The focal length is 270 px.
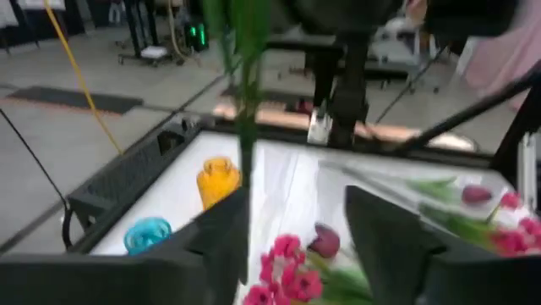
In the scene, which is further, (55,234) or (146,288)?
(55,234)

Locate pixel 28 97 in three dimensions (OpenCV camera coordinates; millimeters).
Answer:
(-2726, -648, 3022)

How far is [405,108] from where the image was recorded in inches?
119.88

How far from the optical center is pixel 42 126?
8.278ft

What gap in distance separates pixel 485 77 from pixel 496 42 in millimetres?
423

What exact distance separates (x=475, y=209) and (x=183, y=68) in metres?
4.16

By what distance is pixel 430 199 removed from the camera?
1.804 ft

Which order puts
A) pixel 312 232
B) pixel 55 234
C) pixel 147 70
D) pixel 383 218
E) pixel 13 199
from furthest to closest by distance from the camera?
pixel 147 70
pixel 13 199
pixel 55 234
pixel 312 232
pixel 383 218

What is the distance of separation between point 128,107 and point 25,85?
1.52m

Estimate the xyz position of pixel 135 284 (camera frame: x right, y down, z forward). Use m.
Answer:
(-0.018, 0.017, 0.036)

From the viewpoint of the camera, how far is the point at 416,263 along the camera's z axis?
64 mm

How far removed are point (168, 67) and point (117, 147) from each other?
7.309 feet

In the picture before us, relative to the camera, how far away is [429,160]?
66.9 cm

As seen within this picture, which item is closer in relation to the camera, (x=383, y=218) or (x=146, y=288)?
(x=146, y=288)

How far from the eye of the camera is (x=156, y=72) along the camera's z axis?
384.2 cm

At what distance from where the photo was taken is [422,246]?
0.203ft

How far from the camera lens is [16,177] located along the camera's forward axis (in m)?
1.93
